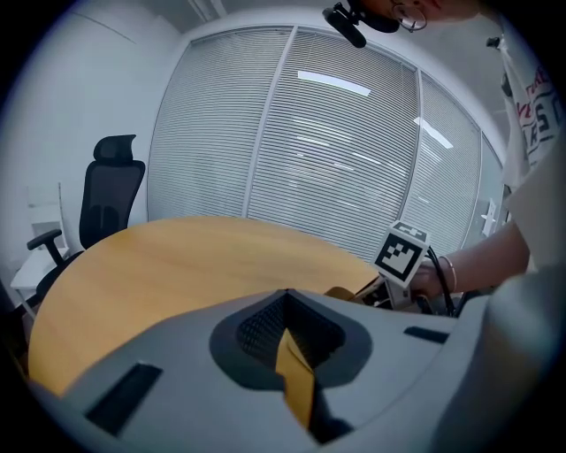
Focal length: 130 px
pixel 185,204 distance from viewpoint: 0.82 meters
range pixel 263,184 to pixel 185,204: 0.60 meters
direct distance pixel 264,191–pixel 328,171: 0.38 meters
